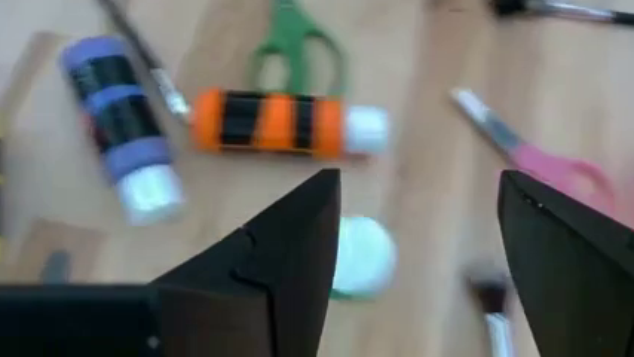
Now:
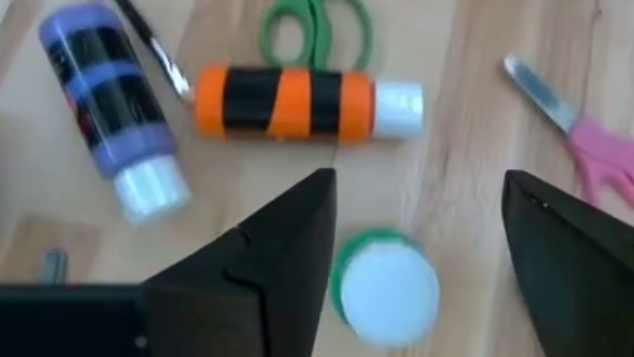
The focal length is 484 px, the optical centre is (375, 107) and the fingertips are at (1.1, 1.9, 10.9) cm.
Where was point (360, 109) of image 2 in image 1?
[333, 129]
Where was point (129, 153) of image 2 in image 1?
[134, 162]
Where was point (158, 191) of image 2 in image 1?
[156, 194]
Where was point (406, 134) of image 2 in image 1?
[372, 150]
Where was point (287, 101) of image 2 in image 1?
[272, 121]
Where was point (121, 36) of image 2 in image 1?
[131, 64]
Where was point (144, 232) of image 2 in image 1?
[143, 229]
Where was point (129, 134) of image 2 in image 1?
[135, 146]
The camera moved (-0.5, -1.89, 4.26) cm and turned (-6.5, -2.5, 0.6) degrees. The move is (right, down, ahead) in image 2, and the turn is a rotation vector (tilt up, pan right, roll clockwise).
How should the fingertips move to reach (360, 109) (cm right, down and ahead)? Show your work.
Same point in image 1: (333, 129)
Lens distortion: small
Without the rotation = (333, 129) rotated by (6.5, 2.5, -0.6) degrees = (354, 74)
Parallax in y = 74 - 109 = -35 px
Pixels from centre = 74 - 107 = -33 px
Depth = (focal length * move down - pixels from centre * move ahead) / parallax = (484 * (-1.89) - (-33) * 4.26) / (-35) = (-914.76 - (-140.58)) / (-35) = -774.18 / (-35) = 22.1 cm
Right of the camera = (x - centre x) * depth / focal length = (360 - 375) * 22.1 / 484 = -0.7 cm
Down from the camera = (y - centre y) * depth / focal length = (109 - 107) * 22.1 / 484 = 0.1 cm
Offset = (right, down, depth) - fingertips = (-0.7, 0.1, 22.1) - (1.1, 1.9, 10.9) = (-1.8, -1.8, 11.2) cm
Would closing now pinch that exact spot? no
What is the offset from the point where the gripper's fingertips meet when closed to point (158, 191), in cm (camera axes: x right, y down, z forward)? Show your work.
Same point in image 1: (156, 194)
Lens distortion: small
Without the rotation = (156, 194) rotated by (6.5, 2.5, -0.6) degrees = (184, 139)
Parallax in y = 139 - 191 = -52 px
Pixels from centre = 139 - 107 = 32 px
Depth = (focal length * move down - pixels from centre * move ahead) / parallax = (484 * (-1.89) - 32 * 4.26) / (-52) = (-914.76 - 136.32) / (-52) = -1051.08 / (-52) = 20.2 cm
Right of the camera = (x - centre x) * depth / focal length = (158 - 375) * 20.2 / 484 = -9.1 cm
Down from the camera = (y - centre y) * depth / focal length = (191 - 107) * 20.2 / 484 = 3.5 cm
Offset = (right, down, depth) - fingertips = (-9.1, 3.5, 20.2) - (1.1, 1.9, 10.9) = (-10.2, 1.6, 9.3) cm
Would closing now pinch that exact spot? no
